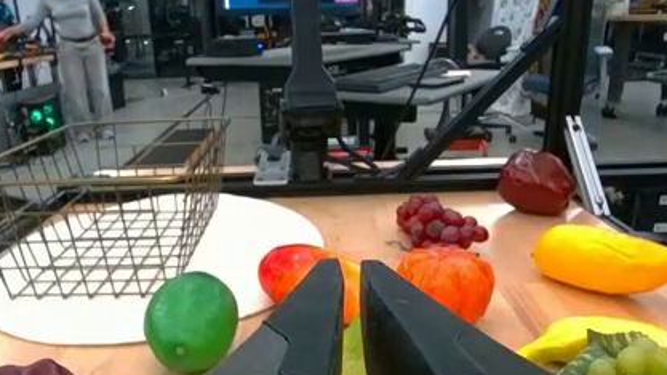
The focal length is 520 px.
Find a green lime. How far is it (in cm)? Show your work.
Location: (191, 321)
Endpoints: (191, 273), (191, 372)
Size in the image = 372 − 273 = 99 px
True size ≈ 7.3 cm
Distance = focal length × true size ÷ size in the image = 520 × 7.3 ÷ 99 = 38.3 cm
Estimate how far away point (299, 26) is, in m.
0.721
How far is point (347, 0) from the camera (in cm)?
181.7
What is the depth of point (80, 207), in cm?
75.1
